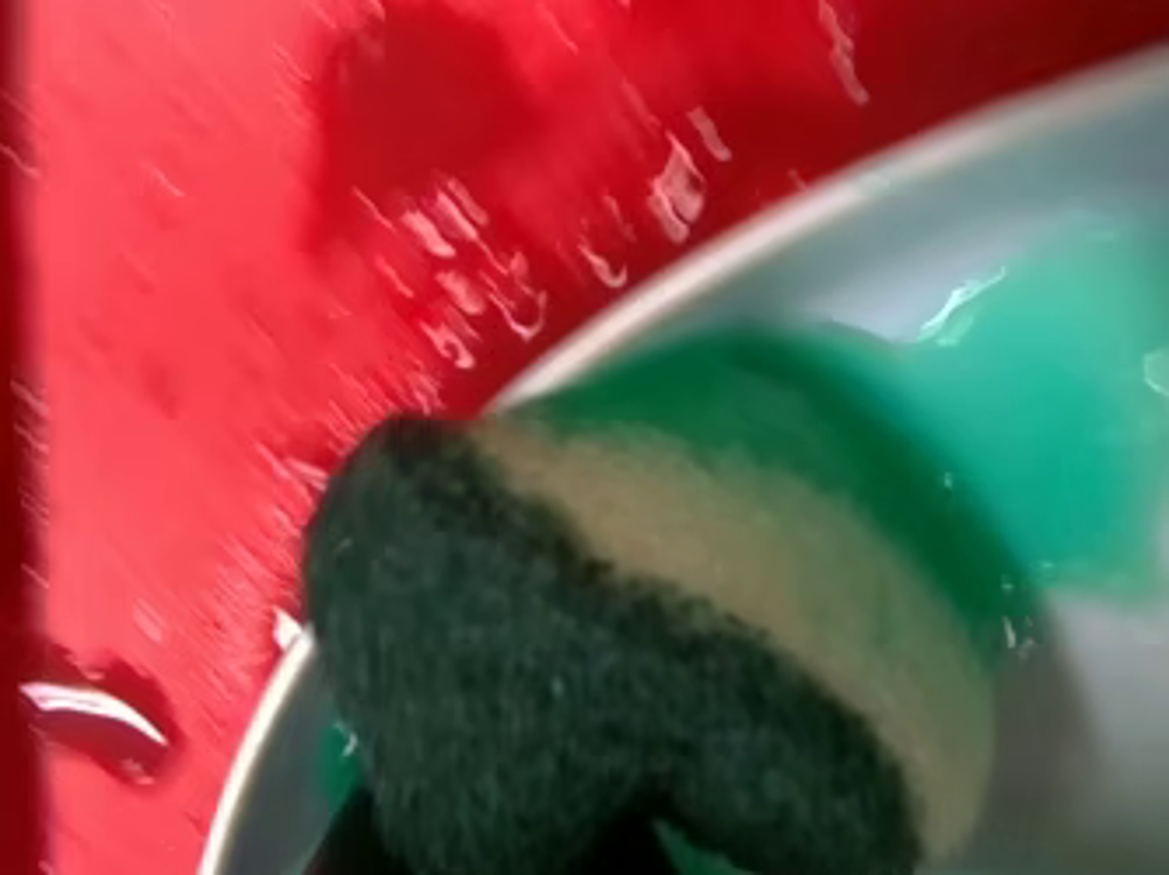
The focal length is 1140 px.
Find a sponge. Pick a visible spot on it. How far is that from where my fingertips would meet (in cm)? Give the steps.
Where the fingertips would meet: at (489, 782), depth ≈ 9.5 cm
Sponge: at (649, 572), depth ≈ 7.1 cm
Forward = object depth - fingertip depth = 7.1 - 9.5 = -2.4 cm
Right of the fingertips ≈ 1.0 cm
Down from the fingertips ≈ -2.2 cm
Distance = √(forward² + right² + down²) = √((-2.4)² + 1.0² + (-2.2)²) = 3.4 cm
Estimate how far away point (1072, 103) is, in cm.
7.6
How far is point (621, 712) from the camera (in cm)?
7.0
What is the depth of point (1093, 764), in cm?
8.6
